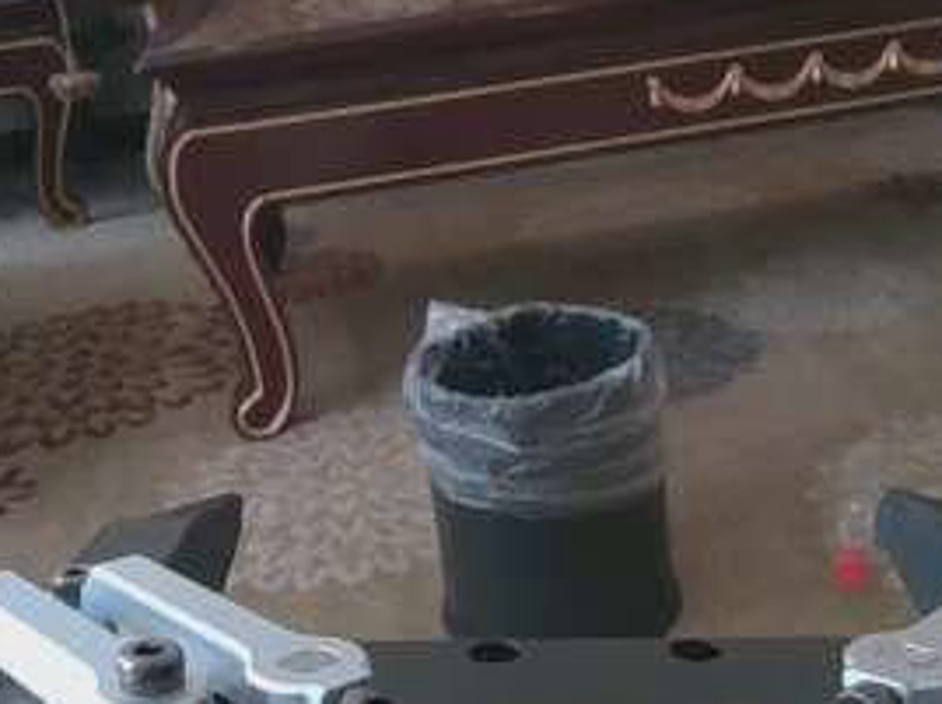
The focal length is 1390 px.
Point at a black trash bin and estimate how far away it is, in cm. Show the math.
Pixel: (569, 534)
Edge pixels: (431, 480), (658, 465)
Size in the image = √((658 − 431)² + (480 − 465)²) = 227 px
Actual size ≈ 19.7 cm
Depth = focal length × actual size ÷ size in the image = 1390 × 19.7 ÷ 227 = 120.6 cm
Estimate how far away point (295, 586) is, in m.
1.41
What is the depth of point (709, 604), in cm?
128.5
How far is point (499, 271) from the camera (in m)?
2.33
